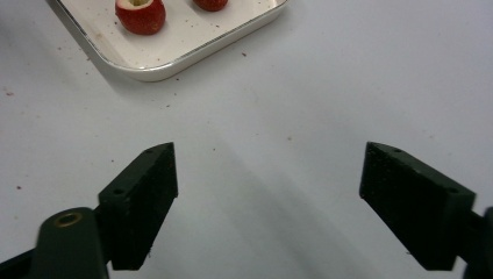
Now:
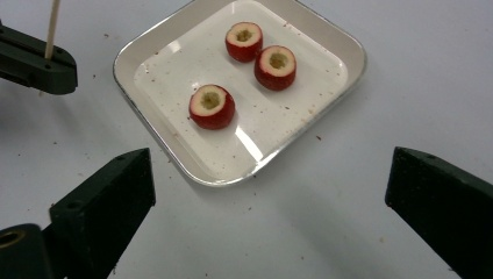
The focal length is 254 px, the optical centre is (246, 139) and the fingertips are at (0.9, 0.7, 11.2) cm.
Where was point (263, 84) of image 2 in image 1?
[197, 3]
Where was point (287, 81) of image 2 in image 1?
[219, 1]
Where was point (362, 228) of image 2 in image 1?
[273, 128]
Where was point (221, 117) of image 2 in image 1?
[148, 17]
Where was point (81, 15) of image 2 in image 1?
out of view
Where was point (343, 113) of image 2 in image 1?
[269, 37]
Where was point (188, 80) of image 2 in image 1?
out of view
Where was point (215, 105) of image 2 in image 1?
[142, 3]
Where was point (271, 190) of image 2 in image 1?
[192, 92]
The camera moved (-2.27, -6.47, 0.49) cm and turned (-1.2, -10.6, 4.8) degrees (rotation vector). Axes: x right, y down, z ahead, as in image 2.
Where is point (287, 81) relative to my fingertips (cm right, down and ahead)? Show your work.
Same point in image 1: (219, 1)
Lens distortion: small
Without the rotation = (219, 1) rotated by (1.2, 10.6, -4.8) degrees = (254, -4)
Parallax in y = -4 - 81 = -85 px
Pixels from centre = -4 - 139 = -143 px
Depth = (focal length · move down - pixels from centre · move ahead) / parallax = (254 · (-6.47) - (-143) · 0.49) / (-85) = (-1643.38 - (-70.07)) / (-85) = -1573.31 / (-85) = 18.5 cm
Right of the camera = (x - centre x) · depth / focal length = (287 - 246) · 18.5 / 254 = 3.0 cm
Down from the camera = (y - centre y) · depth / focal length = (81 - 139) · 18.5 / 254 = -4.2 cm
Offset = (right, down, depth) - fingertips = (3.0, -4.2, 18.5) - (0.9, 0.7, 11.2) = (2.1, -4.9, 7.3) cm
Between the fingers? no
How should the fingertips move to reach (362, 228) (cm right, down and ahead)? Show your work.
Same point in image 1: (273, 128)
Lens distortion: small
Without the rotation = (273, 128) rotated by (1.2, 10.6, -4.8) degrees = (321, 118)
Parallax in y = 118 - 228 = -110 px
Pixels from centre = 118 - 139 = -21 px
Depth = (focal length · move down - pixels from centre · move ahead) / parallax = (254 · (-6.47) - (-21) · 0.49) / (-110) = (-1643.38 - (-10.29)) / (-110) = -1633.09 / (-110) = 14.8 cm
Right of the camera = (x - centre x) · depth / focal length = (362 - 246) · 14.8 / 254 = 6.8 cm
Down from the camera = (y - centre y) · depth / focal length = (228 - 139) · 14.8 / 254 = 5.2 cm
Offset = (right, down, depth) - fingertips = (6.8, 5.2, 14.8) - (0.9, 0.7, 11.2) = (5.9, 4.5, 3.6) cm
Between the fingers? no
